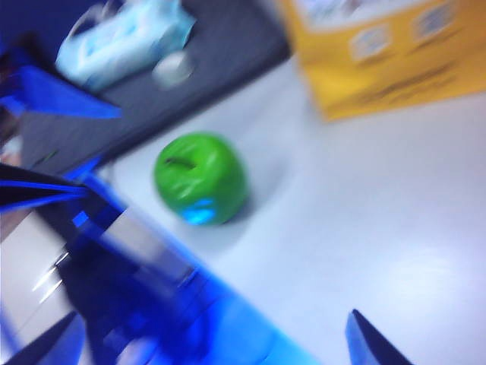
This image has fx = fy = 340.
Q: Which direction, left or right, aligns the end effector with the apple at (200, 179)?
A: The apple at (200, 179)? left.
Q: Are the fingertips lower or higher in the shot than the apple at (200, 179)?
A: In the shot, the fingertips appear lower than the apple at (200, 179).
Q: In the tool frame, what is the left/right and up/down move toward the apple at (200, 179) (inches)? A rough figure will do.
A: Move the gripper 1 in to the left and 2 in down.
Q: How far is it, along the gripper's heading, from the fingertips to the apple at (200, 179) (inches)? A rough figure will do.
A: Around 7 in forward.
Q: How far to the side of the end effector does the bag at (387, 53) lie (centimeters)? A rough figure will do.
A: It's 11 cm to the right.
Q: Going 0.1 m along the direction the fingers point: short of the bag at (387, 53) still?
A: Yes
